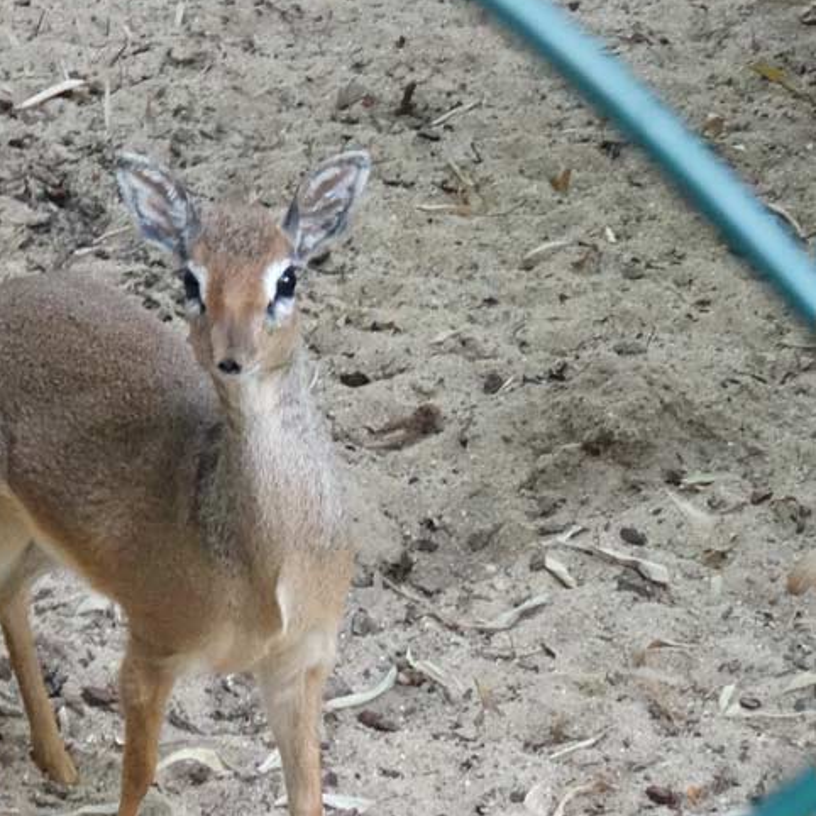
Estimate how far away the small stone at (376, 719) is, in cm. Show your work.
Opposite edges: (358, 713), (399, 728)
Physical span: about 10.3 cm
Span in the image = sqrt((399 - 358)^2 + (728 - 713)^2) = 44 px
Focal length: about 2040 px
Distance = focal length * physical span / span in the image = 2040 * 10.3 / 44 = 477.5 cm
